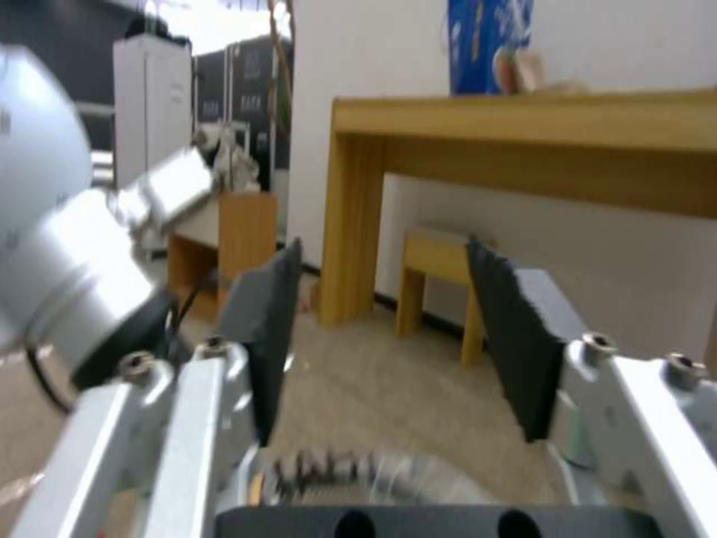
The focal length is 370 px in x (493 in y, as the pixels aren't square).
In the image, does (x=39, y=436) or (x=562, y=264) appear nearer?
(x=39, y=436)

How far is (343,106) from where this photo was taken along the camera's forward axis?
1.56 metres

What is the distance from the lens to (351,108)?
153.5cm

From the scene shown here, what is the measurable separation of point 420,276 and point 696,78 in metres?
1.13

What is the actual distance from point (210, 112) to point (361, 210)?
247.8 cm

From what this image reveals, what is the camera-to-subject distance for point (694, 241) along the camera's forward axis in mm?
1256

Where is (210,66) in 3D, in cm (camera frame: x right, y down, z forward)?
(-144.1, -148.5, 353.6)

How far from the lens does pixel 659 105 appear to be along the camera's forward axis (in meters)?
0.92

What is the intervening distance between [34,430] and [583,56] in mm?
1970

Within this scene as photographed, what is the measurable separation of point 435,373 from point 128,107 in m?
2.25

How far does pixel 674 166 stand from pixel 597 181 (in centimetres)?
21.5

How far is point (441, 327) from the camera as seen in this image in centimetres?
191.4

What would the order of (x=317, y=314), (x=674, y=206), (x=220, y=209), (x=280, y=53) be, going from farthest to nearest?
(x=280, y=53) → (x=317, y=314) → (x=220, y=209) → (x=674, y=206)

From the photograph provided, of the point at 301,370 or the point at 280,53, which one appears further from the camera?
the point at 280,53

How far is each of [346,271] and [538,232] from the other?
87.9 cm

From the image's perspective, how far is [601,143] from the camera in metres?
1.00

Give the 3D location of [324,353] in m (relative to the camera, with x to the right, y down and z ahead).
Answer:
(-0.150, 0.262, 1.564)

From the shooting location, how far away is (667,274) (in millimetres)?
1308

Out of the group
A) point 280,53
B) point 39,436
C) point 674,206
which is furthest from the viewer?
point 280,53

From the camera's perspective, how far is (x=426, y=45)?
1769 mm

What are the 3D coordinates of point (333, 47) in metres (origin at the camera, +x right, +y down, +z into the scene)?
(-0.153, -0.983, 2.142)

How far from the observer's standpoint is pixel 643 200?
1.26m

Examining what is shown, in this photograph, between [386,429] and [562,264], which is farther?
[562,264]
